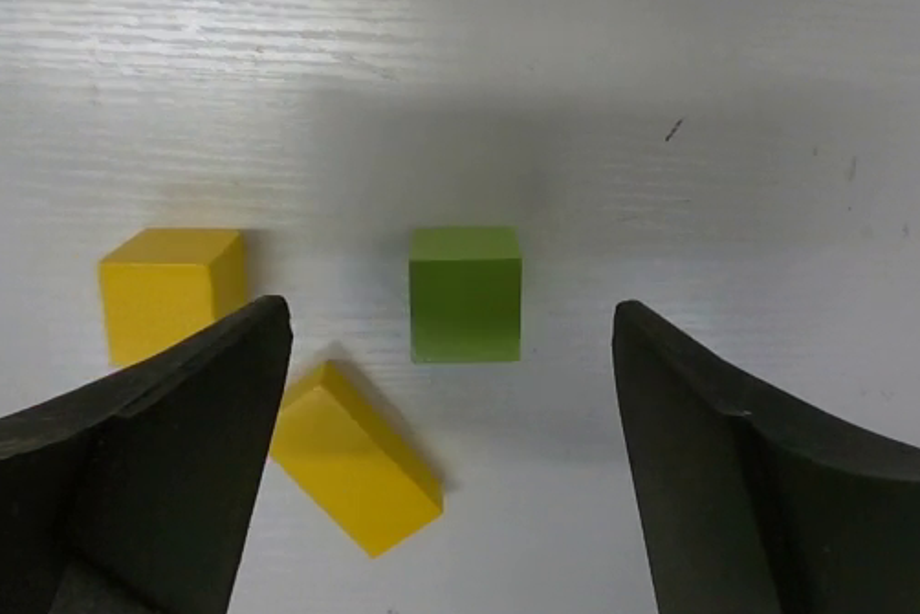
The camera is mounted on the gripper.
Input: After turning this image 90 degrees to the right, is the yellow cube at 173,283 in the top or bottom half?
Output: top
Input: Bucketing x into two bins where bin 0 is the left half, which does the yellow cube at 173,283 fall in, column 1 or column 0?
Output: column 0
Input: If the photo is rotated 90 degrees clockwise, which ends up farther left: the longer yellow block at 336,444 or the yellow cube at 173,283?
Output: the longer yellow block
